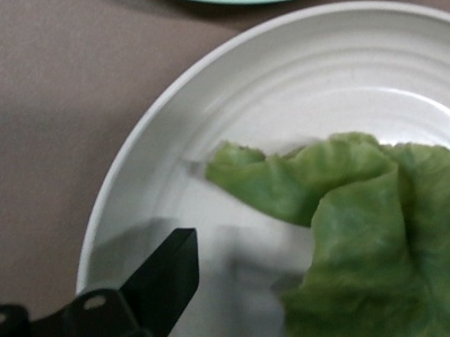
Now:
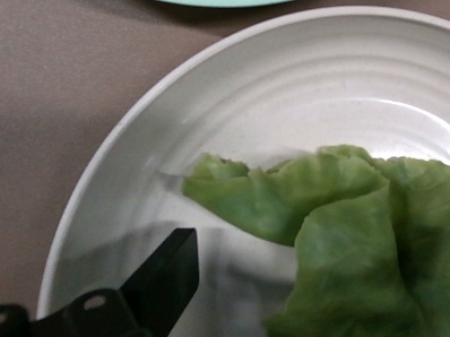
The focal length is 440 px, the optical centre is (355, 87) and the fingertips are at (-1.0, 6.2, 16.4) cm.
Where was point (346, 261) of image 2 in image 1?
[359, 239]
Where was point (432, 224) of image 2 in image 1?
[437, 204]
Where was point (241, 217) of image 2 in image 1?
[260, 200]
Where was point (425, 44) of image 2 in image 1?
[430, 36]
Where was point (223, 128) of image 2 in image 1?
[240, 117]
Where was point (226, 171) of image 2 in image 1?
[244, 157]
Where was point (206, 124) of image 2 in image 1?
[225, 114]
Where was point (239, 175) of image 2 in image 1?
[256, 161]
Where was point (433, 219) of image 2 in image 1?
[438, 200]
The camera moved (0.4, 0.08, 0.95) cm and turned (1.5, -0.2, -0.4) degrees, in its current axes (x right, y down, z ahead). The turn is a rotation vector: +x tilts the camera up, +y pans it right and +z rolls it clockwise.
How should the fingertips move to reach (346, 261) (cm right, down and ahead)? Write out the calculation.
In image 1: (359, 239)
Lens distortion: small
Without the rotation = (359, 239) rotated by (-1.5, 0.2, 0.4) degrees = (359, 252)
Shift in x = 359 - 346 = 13 px
Pixels from centre = 359 - 355 = 4 px
Depth = (focal length · move right - pixels from centre · move ahead) / shift = (440 · 0.4 - 4 · 0.95) / 13 = (176 - 3.8) / 13 = 172.2 / 13 = 13.2 cm
Right of the camera = (x - centre x) · depth / focal length = (346 - 355) · 13.2 / 440 = -0.3 cm
Down from the camera = (y - centre y) · depth / focal length = (261 - 87) · 13.2 / 440 = 5.2 cm
Offset = (right, down, depth) - fingertips = (-0.3, 5.2, 13.2) - (-1.0, 6.2, 16.4) = (0.7, -1.0, -3.2) cm
Between the fingers? maybe
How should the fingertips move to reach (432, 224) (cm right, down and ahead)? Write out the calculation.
In image 1: (437, 204)
Lens distortion: small
Without the rotation = (437, 204) rotated by (-1.5, 0.2, 0.4) degrees = (438, 217)
Shift in y = 217 - 224 = -7 px, too small to triangulate
Estimated depth ≈ 15.4 cm
Right of the camera = (x - centre x) · depth / focal length = (432 - 355) · 15.4 / 440 = 2.7 cm
Down from the camera = (y - centre y) · depth / focal length = (224 - 87) · 15.4 / 440 = 4.8 cm
Offset = (right, down, depth) - fingertips = (2.7, 4.8, 15.4) - (-1.0, 6.2, 16.4) = (3.7, -1.4, -1.0) cm
Between the fingers? maybe
